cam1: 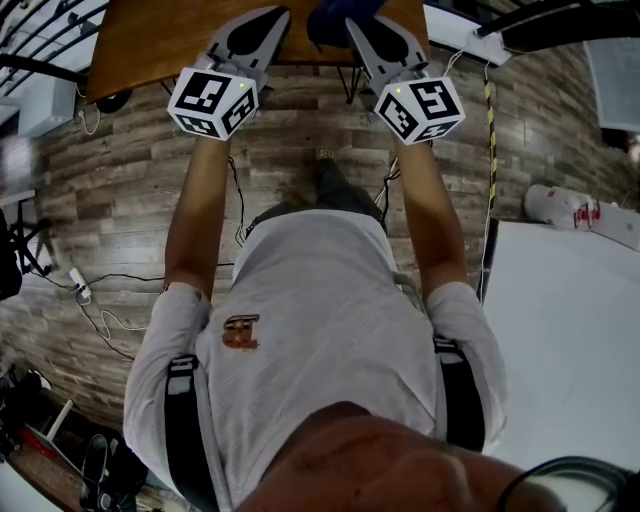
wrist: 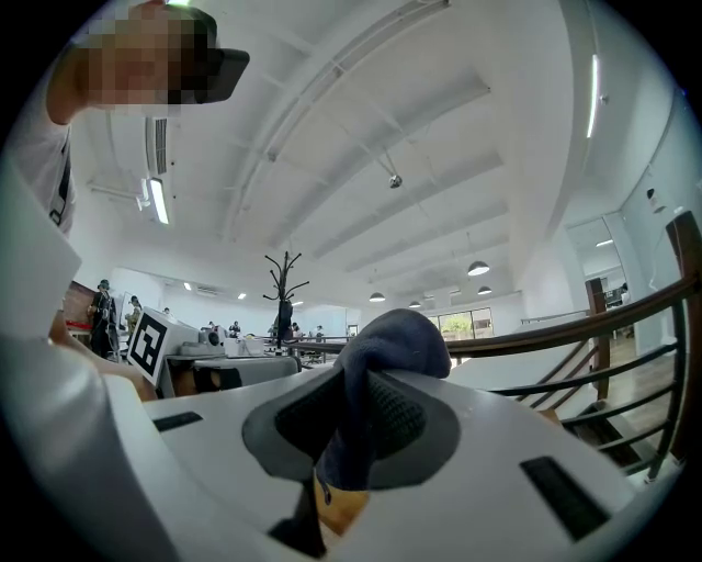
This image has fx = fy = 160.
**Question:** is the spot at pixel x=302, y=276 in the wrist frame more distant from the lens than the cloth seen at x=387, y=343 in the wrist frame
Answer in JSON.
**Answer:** {"estimate": true}

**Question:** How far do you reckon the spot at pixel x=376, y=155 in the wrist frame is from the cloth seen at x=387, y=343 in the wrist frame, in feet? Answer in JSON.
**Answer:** {"estimate_ft": 11.4}

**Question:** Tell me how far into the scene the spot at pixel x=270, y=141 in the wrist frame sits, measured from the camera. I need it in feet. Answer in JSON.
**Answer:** {"estimate_ft": 6.6}

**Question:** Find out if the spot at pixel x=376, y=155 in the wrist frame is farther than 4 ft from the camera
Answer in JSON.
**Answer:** {"estimate": true}

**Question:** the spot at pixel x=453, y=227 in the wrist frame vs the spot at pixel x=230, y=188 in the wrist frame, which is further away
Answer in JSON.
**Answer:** {"estimate": "spot at pixel x=453, y=227 in the wrist frame"}

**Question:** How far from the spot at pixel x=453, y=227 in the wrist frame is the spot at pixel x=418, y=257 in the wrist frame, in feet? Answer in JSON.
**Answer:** {"estimate_ft": 5.7}

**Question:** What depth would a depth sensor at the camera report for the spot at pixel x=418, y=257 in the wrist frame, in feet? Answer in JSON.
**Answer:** {"estimate_ft": 19.7}

